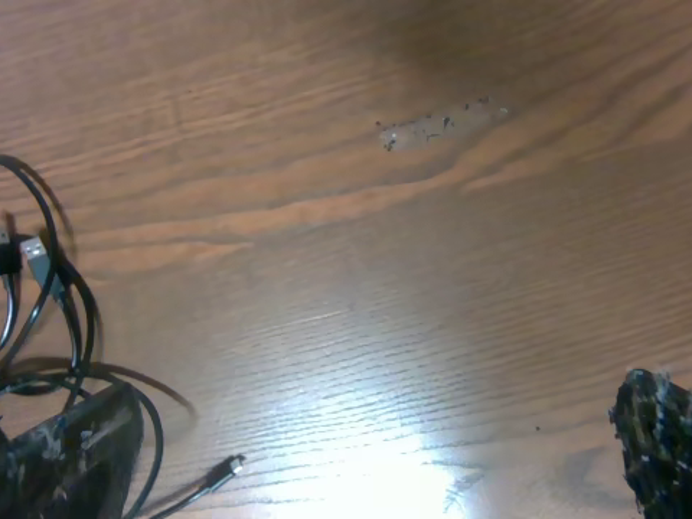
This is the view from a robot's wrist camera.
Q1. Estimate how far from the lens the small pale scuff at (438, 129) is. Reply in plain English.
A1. That's 12 inches.

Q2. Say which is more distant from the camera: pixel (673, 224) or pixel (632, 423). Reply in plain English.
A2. Pixel (673, 224) is further.

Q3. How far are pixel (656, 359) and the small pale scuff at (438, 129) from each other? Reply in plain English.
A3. Approximately 8 inches.

